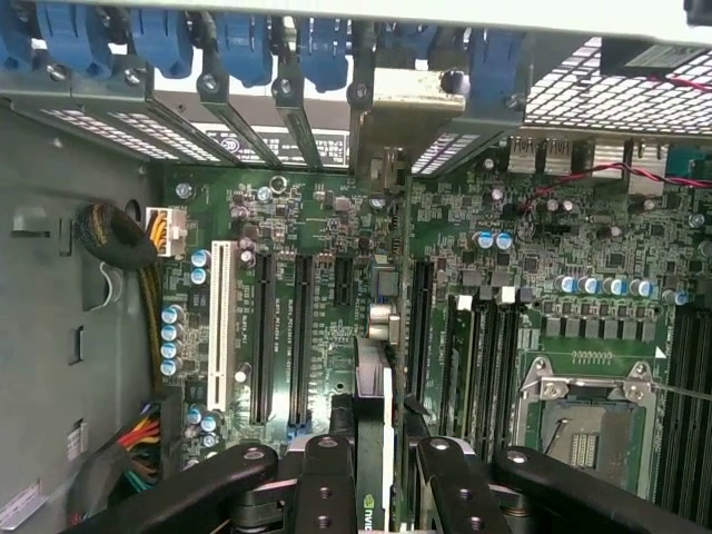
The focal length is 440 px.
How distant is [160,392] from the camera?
8.83 inches

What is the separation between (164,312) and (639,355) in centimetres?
25.2

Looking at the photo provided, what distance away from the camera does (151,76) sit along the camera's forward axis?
0.386 ft

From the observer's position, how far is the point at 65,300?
16.3 cm

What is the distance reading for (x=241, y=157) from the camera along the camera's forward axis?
20.3cm

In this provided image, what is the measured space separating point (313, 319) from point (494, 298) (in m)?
0.094

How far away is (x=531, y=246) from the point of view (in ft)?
0.756

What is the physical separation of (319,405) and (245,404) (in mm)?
39

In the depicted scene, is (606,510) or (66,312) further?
(66,312)

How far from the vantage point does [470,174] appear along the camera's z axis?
0.746 ft

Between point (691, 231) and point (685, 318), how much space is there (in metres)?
0.047

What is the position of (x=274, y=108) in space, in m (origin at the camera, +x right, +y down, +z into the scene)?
(-0.023, -0.047, 0.125)

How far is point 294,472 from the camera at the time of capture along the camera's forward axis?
98mm

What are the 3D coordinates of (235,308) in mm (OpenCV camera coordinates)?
(-62, 19, 228)

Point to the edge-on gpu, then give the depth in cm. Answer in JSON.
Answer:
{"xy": [373, 427], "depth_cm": 12.7}

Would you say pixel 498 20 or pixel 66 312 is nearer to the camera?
pixel 498 20

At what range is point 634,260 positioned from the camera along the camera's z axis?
0.232 metres

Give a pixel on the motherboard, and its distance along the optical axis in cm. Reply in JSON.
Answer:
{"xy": [324, 223], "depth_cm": 22.8}

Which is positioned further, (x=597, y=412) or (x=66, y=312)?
(x=597, y=412)
